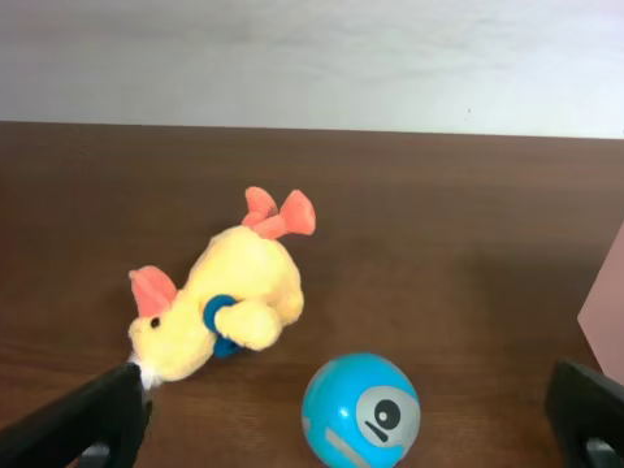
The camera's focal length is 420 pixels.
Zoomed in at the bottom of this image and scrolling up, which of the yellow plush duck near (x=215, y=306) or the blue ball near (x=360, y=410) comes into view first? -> The blue ball
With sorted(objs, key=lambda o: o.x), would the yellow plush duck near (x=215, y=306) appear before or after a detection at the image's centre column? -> Before
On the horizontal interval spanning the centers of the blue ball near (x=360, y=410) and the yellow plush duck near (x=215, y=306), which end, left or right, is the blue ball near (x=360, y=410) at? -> Right
